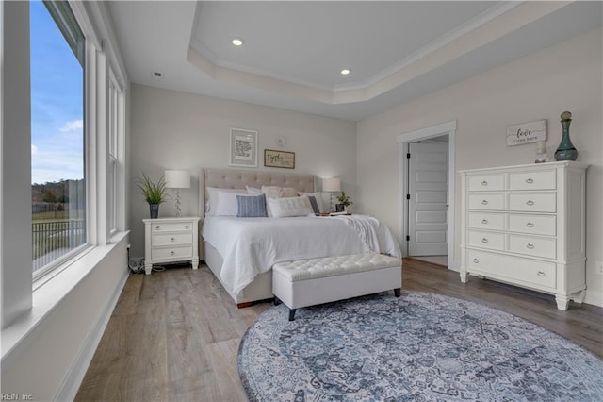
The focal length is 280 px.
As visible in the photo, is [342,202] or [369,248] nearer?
[369,248]

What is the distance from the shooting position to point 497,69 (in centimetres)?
338

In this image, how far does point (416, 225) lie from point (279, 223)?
3.05 metres

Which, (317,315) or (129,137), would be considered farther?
(129,137)

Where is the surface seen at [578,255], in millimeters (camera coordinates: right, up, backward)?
(2599, -509, -2596)

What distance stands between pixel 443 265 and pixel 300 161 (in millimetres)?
2936

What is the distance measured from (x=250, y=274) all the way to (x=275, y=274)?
0.76ft

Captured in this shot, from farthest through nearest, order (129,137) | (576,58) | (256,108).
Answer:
1. (256,108)
2. (129,137)
3. (576,58)

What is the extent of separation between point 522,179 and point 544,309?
1229mm

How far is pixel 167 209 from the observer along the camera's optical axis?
13.5 feet

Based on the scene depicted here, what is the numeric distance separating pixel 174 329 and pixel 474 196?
337 centimetres

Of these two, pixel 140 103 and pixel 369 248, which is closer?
pixel 369 248

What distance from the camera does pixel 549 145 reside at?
2.94 metres

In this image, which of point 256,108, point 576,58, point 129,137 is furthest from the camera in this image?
point 256,108

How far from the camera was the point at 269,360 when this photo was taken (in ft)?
5.55

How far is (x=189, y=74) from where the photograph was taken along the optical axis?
11.8ft

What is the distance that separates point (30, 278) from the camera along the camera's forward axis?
42.4 inches

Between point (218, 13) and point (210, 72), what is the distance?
103 centimetres

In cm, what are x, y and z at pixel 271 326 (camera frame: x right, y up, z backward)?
(-23, -97, -215)

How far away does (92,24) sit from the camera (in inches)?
81.1

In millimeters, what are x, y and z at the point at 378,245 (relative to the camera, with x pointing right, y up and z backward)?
(858, -500, -3086)

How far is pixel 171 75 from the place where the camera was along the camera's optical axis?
3676 millimetres

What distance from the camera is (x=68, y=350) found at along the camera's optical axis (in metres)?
1.37
